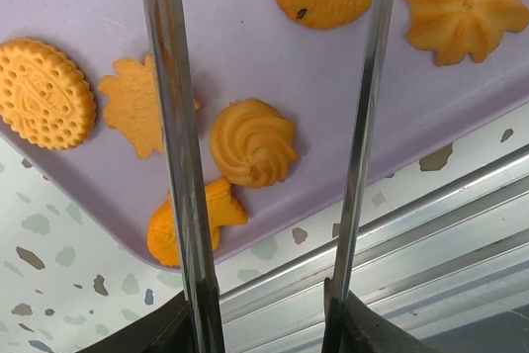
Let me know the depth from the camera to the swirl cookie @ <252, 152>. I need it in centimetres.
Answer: 16.9 cm
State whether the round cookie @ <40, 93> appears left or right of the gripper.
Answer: Left
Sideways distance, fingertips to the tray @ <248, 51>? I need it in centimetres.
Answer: Left 0.9 cm
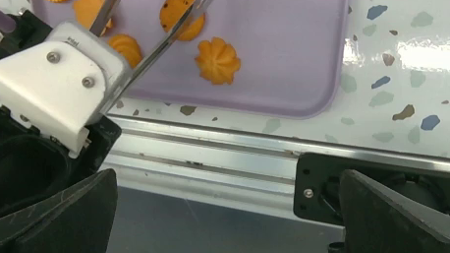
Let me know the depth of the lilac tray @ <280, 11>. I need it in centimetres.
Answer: 32.3 cm
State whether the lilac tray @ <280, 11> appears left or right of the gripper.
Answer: Right
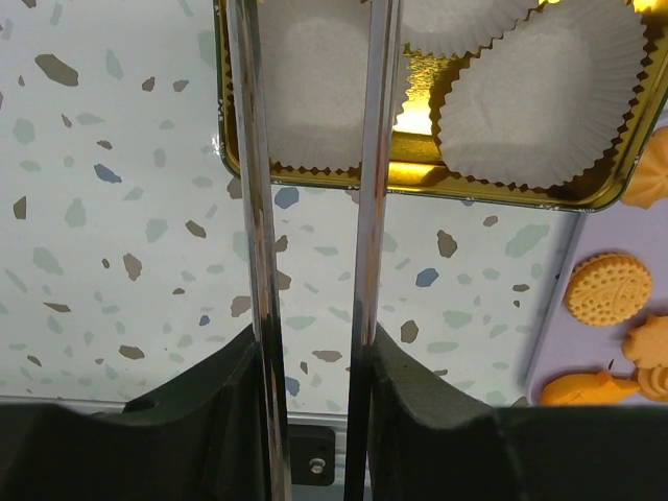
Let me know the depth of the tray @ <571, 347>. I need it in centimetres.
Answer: 27.3 cm
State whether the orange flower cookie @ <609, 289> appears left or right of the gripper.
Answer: Right
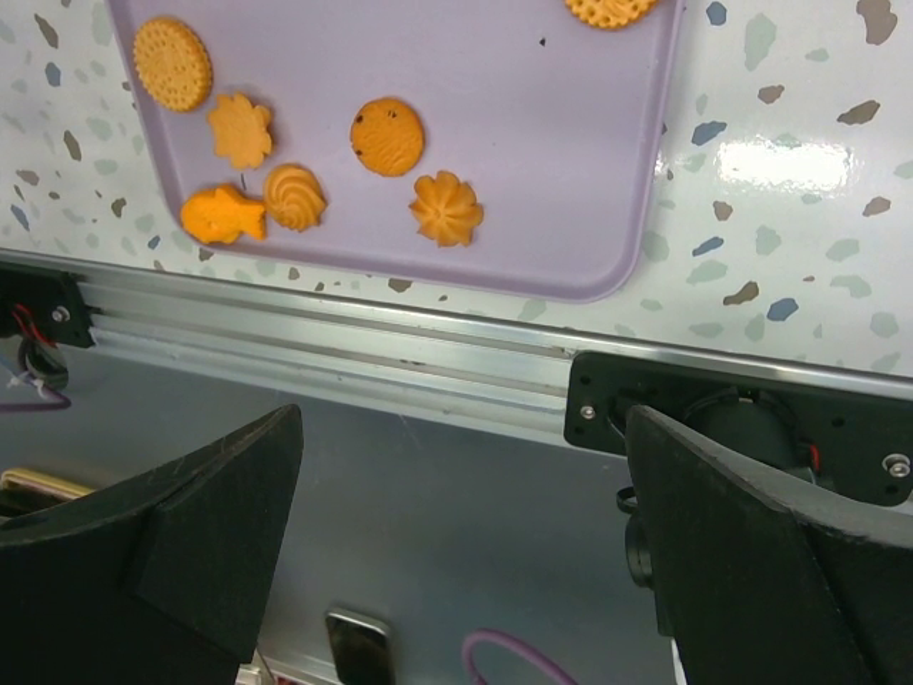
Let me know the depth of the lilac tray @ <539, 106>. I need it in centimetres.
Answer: 28.0 cm
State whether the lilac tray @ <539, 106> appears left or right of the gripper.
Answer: Right
